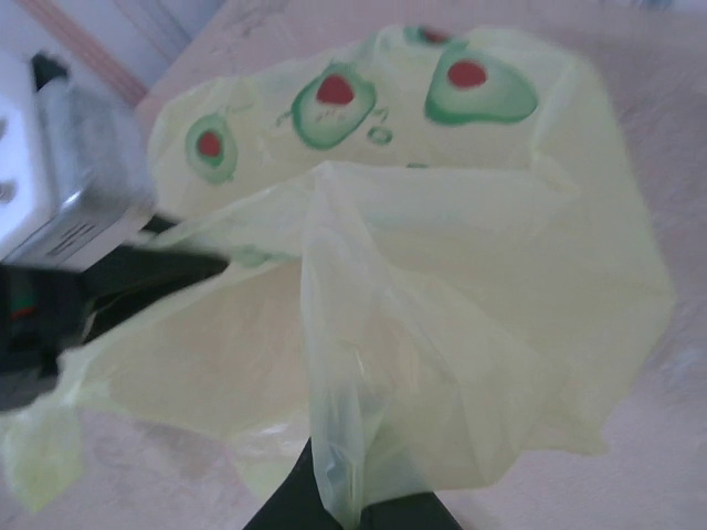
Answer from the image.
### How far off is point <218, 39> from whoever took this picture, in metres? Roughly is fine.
0.58 metres

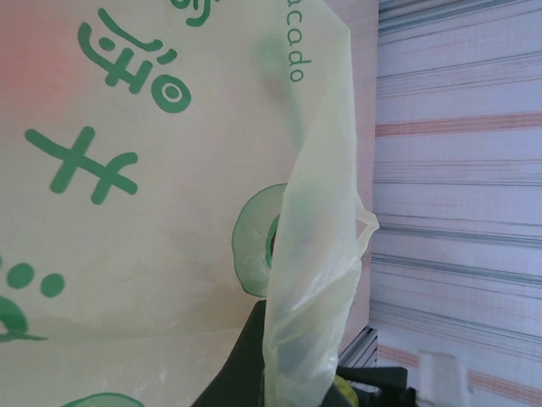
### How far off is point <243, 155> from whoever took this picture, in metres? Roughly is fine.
0.34 metres

